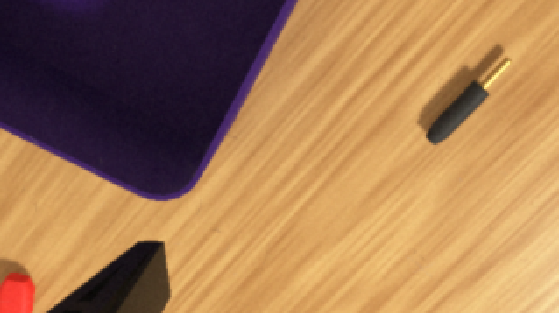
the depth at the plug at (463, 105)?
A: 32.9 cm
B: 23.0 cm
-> A
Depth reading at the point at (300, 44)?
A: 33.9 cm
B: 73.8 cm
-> A
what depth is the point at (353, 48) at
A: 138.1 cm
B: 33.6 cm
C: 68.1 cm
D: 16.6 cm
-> B
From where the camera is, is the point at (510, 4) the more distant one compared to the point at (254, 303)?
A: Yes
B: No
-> B
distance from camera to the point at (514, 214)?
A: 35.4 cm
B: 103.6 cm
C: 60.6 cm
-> A
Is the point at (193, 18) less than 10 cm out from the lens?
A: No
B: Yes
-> A
